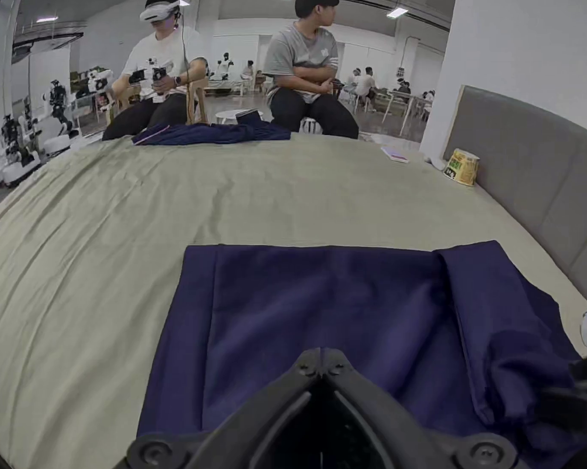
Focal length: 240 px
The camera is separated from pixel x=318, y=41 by 113cm.
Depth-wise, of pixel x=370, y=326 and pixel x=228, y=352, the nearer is pixel x=228, y=352.
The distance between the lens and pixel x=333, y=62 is 123cm.
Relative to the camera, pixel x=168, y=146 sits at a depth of 74cm.
